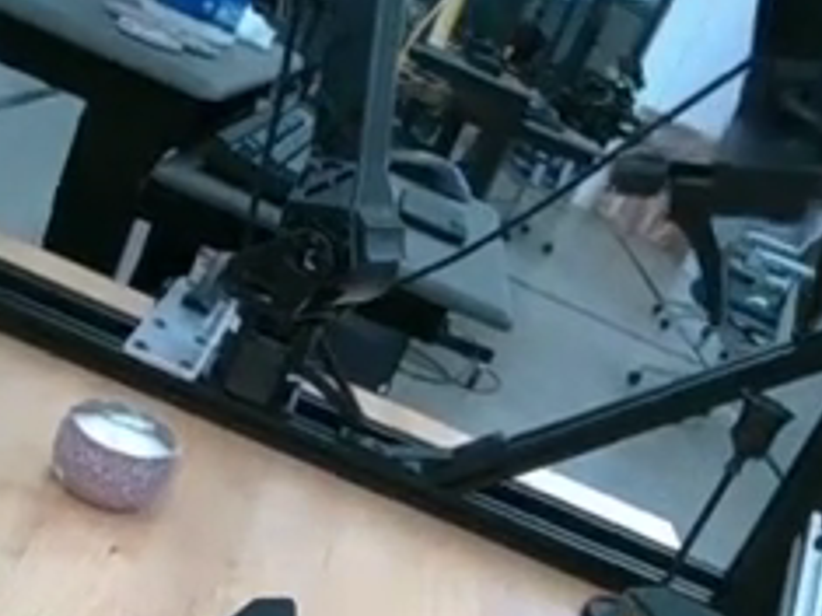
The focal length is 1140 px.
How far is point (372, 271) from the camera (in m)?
0.689
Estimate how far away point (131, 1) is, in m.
1.200
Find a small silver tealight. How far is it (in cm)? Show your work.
Position in the image: (113, 460)
Opposite edges: (59, 428), (165, 481)
Size in the image = √((165 − 59)² + (481 − 428)²) = 119 px
Real size ≈ 5.9 cm
Distance from the camera = focal length × real size / size in the image = 1140 × 5.9 / 119 = 56.5 cm
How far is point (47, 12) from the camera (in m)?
1.014
